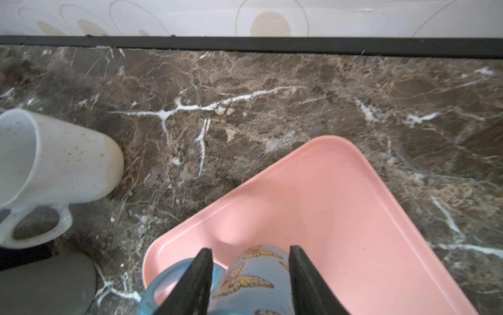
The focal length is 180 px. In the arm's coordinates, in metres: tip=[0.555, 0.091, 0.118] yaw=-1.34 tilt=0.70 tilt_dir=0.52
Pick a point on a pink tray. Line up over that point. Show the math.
Pink tray: pixel (320, 202)
Spot straight below the gripper: (271, 225)
Offset right in the image: about 0.052 m
Offset up in the image: about 0.023 m
Image right, in the arm's axes = (cos(yaw), sin(yaw)) = (cos(-1.34), sin(-1.34)) = (0.229, -0.973)
Image up, in the arm's axes = (-sin(yaw), cos(yaw)) = (0.973, 0.229)
Move = offset right * image right + offset up * image up = 0.052 * (0.229, -0.973) + 0.023 * (0.973, 0.229) = (0.034, -0.045) m
Target = tip + move = (0.555, 0.091) + (0.034, -0.045) = (0.589, 0.046) m
Length of the move = sqrt(0.034^2 + (-0.045)^2) = 0.056 m
Lined up before the move (within 0.02 m)? 0.056 >= 0.02, so no
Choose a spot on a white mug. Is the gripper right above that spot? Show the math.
White mug: pixel (61, 163)
Spot straight below the gripper: (271, 225)
Offset right in the image: about -0.193 m
Offset up in the image: about 0.060 m
Image right, in the arm's axes = (cos(yaw), sin(yaw)) = (cos(-1.34), sin(-1.34)) = (0.229, -0.973)
Image up, in the arm's axes = (-sin(yaw), cos(yaw)) = (0.973, 0.229)
Move = offset right * image right + offset up * image up = -0.193 * (0.229, -0.973) + 0.060 * (0.973, 0.229) = (0.014, 0.202) m
Target = tip + move = (0.555, 0.091) + (0.014, 0.202) = (0.569, 0.293) m
Length of the move = sqrt(0.014^2 + 0.202^2) = 0.202 m
Lined up (within 0.02 m)? 0.202 >= 0.02, so no
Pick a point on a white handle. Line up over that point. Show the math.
White handle: pixel (65, 220)
Spot straight below the gripper: (271, 225)
Offset right in the image: about -0.230 m
Offset up in the image: about 0.005 m
Image right, in the arm's axes = (cos(yaw), sin(yaw)) = (cos(-1.34), sin(-1.34)) = (0.229, -0.973)
Image up, in the arm's axes = (-sin(yaw), cos(yaw)) = (0.973, 0.229)
Move = offset right * image right + offset up * image up = -0.230 * (0.229, -0.973) + 0.005 * (0.973, 0.229) = (-0.048, 0.225) m
Target = tip + move = (0.555, 0.091) + (-0.048, 0.225) = (0.507, 0.316) m
Length of the move = sqrt((-0.048)^2 + 0.225^2) = 0.230 m
Lined up before the move (within 0.02 m)? 0.230 >= 0.02, so no
